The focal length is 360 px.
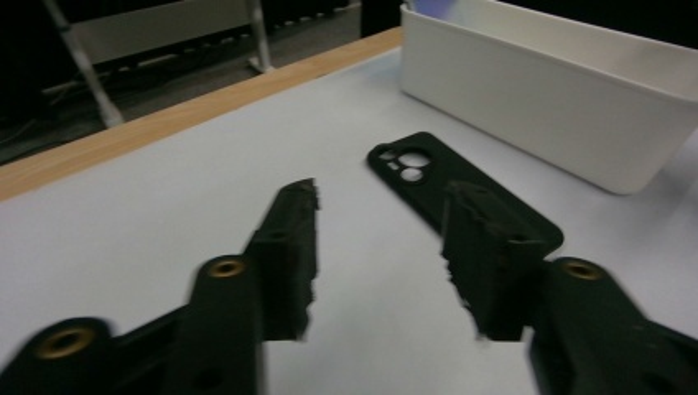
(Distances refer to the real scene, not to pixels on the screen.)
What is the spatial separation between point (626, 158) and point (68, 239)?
437mm

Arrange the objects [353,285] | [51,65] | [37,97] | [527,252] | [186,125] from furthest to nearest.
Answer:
1. [51,65]
2. [37,97]
3. [186,125]
4. [353,285]
5. [527,252]

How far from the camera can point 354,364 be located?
20.5 cm

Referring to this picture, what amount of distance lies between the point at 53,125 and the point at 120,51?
456mm

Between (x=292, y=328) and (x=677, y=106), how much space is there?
0.295 m

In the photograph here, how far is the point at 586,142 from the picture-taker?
29.4 centimetres

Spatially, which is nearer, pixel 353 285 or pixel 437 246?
pixel 353 285

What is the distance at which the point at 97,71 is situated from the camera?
1757mm

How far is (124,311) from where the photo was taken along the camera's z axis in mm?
229

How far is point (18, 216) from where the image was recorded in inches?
11.37

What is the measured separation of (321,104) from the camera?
0.413 m

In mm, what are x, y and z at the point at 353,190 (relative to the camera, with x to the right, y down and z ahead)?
(3, -7, 310)

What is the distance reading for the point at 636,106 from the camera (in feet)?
0.832

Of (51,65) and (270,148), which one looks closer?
(270,148)

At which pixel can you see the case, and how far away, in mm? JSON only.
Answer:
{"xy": [446, 167], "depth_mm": 315}

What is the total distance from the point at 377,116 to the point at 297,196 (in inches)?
12.39

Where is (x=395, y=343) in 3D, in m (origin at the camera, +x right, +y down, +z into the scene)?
(0.028, 0.087, 0.215)

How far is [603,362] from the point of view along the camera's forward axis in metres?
0.050
